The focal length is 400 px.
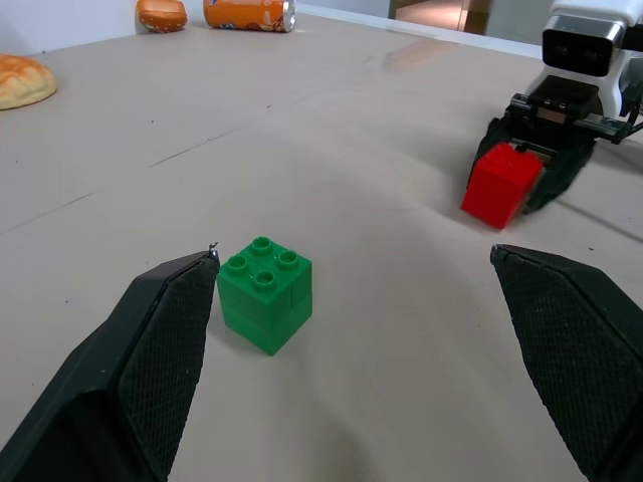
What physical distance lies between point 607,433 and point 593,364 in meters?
0.011

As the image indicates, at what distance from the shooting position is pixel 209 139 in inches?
14.73

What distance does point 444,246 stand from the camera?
0.860ft

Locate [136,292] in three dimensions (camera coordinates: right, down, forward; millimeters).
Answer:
(-34, 9, 72)

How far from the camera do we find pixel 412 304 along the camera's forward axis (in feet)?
0.727

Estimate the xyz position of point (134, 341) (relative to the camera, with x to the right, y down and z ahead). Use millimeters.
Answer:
(-30, 16, 62)

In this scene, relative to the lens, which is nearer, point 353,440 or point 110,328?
point 110,328

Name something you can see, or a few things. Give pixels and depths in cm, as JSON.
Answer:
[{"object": "green cube", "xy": [265, 293], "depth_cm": 17.4}]

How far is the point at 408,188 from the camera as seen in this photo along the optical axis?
0.317 meters

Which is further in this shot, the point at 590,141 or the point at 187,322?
the point at 590,141

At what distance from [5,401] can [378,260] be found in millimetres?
205

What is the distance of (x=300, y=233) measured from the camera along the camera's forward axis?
0.273 meters

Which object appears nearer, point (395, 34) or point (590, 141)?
point (590, 141)

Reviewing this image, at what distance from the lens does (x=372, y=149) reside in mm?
369

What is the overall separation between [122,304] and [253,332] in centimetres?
12.9

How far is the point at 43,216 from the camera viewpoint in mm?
288

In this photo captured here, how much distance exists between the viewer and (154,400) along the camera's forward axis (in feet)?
0.211

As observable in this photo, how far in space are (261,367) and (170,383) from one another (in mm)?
131
